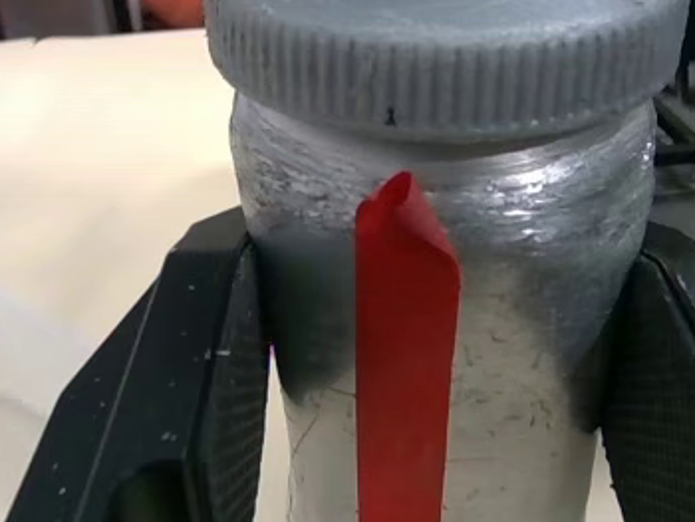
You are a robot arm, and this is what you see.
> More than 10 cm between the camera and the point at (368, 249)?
No.
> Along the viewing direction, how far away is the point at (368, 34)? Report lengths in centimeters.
I'd estimate 6.0 cm.
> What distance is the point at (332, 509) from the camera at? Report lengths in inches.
About 3.6 in from the camera.
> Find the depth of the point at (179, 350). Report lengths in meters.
It's roughly 0.070 m from the lens.
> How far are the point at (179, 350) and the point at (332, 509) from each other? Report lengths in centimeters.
About 3.3 cm apart.
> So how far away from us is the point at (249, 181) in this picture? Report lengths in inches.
3.1 in.
